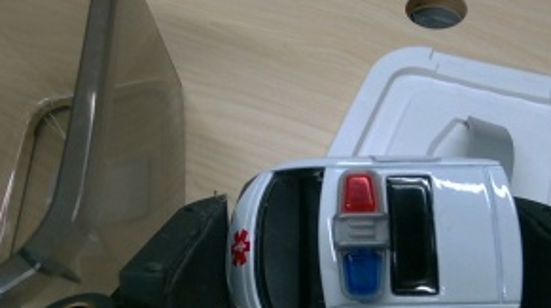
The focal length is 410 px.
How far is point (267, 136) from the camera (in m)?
0.29
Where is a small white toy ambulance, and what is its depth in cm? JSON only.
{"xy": [375, 256], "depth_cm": 7.3}
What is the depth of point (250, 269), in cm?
8.1
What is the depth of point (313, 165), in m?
0.08
